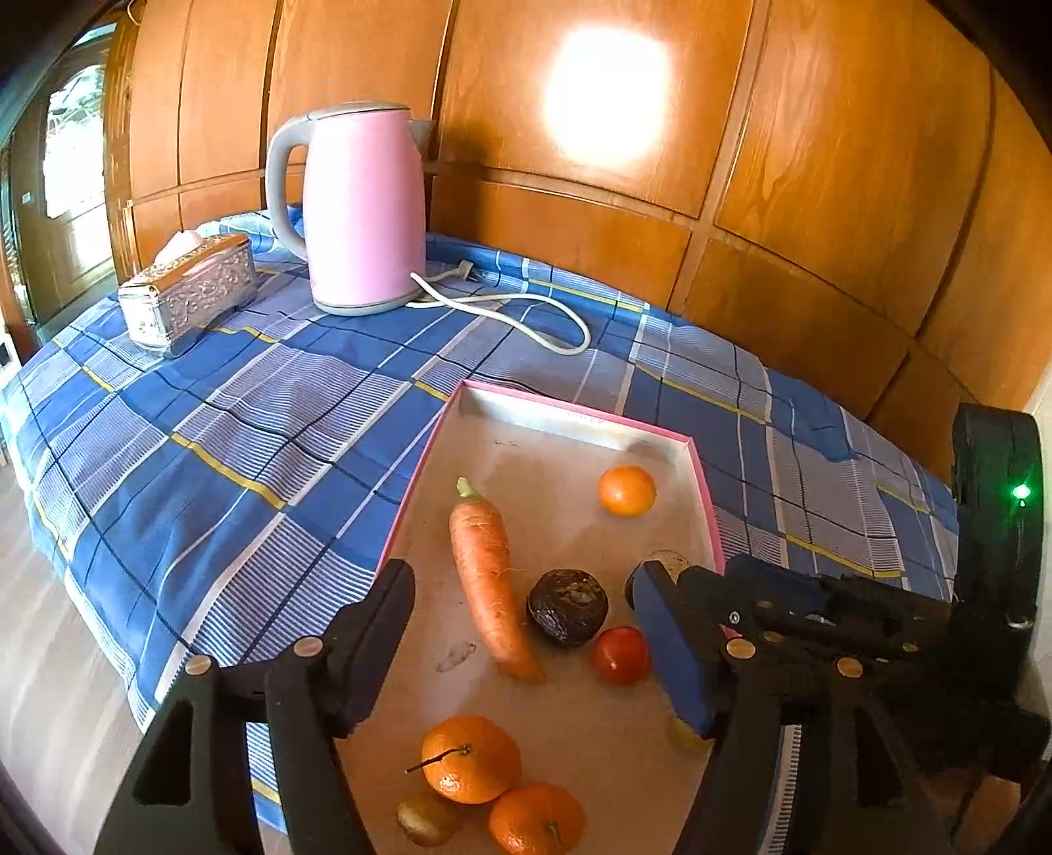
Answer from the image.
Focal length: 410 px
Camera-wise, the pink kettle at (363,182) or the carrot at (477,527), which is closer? In the depth comparison of the pink kettle at (363,182) and the carrot at (477,527), the closer one is the carrot.
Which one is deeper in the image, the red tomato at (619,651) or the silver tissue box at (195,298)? When the silver tissue box at (195,298) and the red tomato at (619,651) are compared by camera distance, the farther is the silver tissue box.
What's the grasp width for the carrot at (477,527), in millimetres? A grasp on the carrot at (477,527) requires a jaw opening of about 22 mm.
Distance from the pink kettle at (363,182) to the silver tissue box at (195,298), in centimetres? The vector from the silver tissue box at (195,298) to the pink kettle at (363,182) has a length of 23.3 cm.
